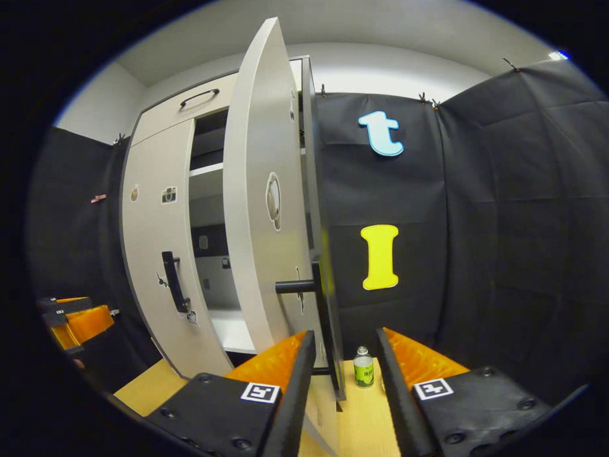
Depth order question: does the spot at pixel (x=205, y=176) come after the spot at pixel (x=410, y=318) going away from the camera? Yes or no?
no

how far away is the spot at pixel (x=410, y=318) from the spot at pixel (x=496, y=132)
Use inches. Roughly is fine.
39 inches

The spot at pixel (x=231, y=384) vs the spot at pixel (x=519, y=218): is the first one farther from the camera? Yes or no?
no

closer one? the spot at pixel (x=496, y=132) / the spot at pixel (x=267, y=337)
the spot at pixel (x=267, y=337)

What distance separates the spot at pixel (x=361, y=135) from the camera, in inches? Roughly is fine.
32 inches

